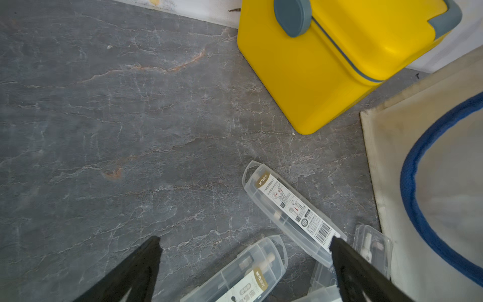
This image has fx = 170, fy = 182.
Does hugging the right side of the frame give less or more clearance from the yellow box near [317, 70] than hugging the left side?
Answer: less
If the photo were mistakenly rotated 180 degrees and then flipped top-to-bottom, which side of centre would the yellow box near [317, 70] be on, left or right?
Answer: left
